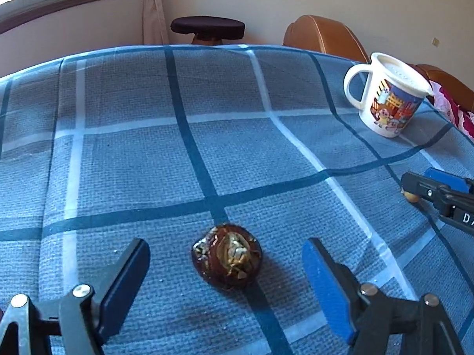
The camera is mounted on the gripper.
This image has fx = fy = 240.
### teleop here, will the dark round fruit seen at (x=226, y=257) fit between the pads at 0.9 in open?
No.

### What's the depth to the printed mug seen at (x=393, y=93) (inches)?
9.1 in.

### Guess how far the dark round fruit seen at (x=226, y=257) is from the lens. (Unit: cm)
12.1 cm.

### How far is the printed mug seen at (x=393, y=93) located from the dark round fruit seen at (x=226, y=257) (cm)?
28.1 cm.

